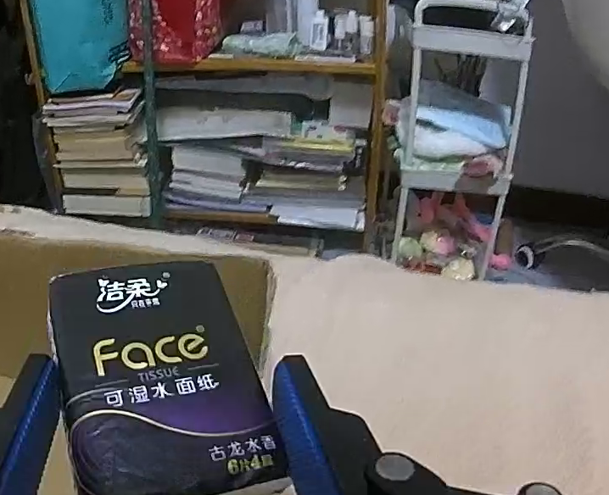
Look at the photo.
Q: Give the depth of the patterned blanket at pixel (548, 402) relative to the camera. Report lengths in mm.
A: 302
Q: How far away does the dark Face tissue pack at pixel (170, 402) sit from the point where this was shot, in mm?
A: 106
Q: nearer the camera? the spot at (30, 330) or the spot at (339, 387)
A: spot at (30, 330)
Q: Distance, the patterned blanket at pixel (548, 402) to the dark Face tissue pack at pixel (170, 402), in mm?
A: 280
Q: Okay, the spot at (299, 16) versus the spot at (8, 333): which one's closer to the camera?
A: spot at (8, 333)
